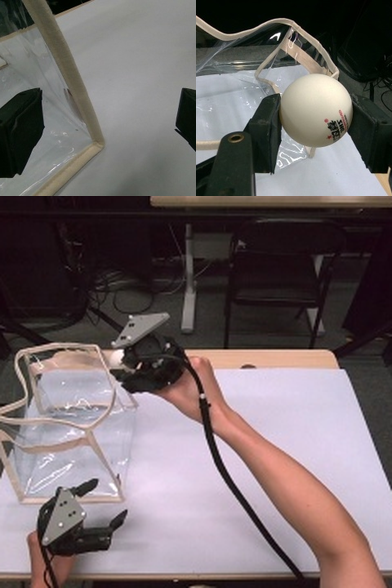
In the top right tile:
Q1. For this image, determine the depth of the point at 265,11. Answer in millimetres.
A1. 1128 mm

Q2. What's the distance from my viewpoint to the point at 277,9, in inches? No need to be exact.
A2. 45 in

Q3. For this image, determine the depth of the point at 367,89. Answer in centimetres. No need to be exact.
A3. 161 cm

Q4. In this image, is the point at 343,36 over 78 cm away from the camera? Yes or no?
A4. Yes

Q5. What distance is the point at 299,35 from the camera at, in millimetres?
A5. 359 mm

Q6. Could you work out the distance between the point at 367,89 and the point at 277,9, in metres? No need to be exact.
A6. 1.04 m

